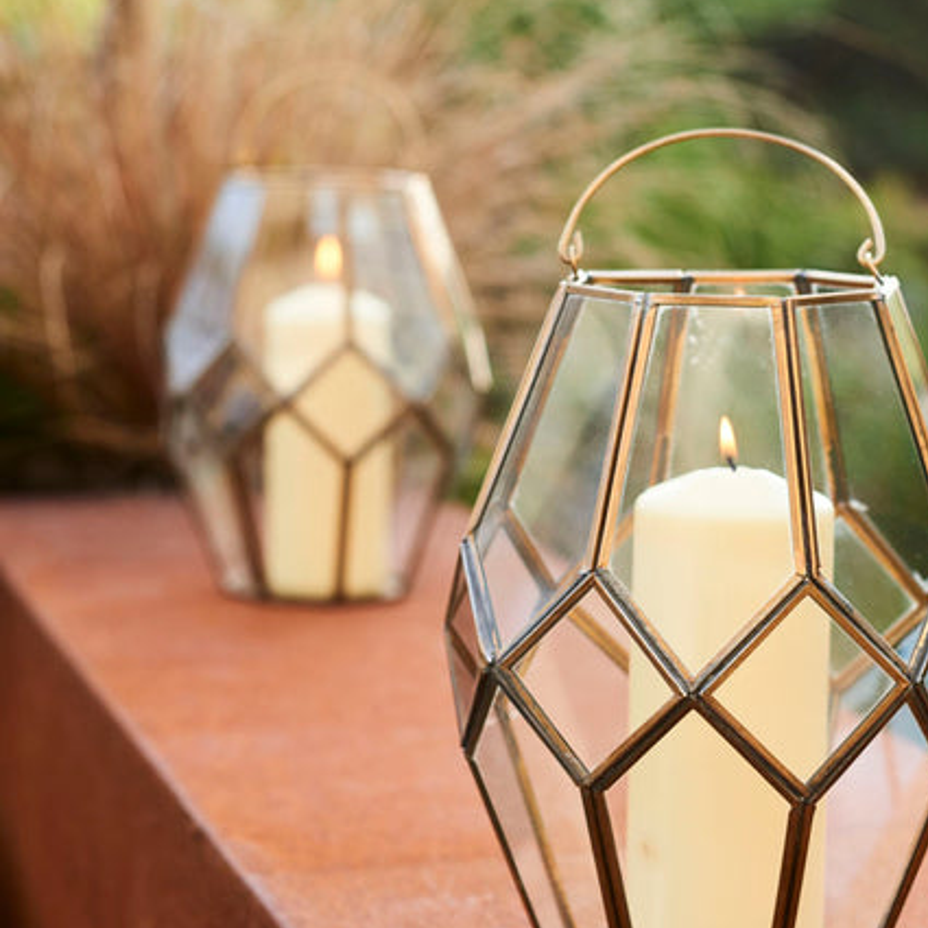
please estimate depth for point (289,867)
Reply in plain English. Somewhere near 109.2 centimetres.
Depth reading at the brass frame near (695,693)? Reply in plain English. Looks like 90.6 centimetres.
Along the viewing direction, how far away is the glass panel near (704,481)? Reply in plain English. I'd estimate 93.1 centimetres.
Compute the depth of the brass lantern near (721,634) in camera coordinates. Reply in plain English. Close to 92.0 centimetres.
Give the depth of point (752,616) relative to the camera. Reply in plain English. Its depth is about 92.0 centimetres.
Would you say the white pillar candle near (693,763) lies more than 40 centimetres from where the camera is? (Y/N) Y
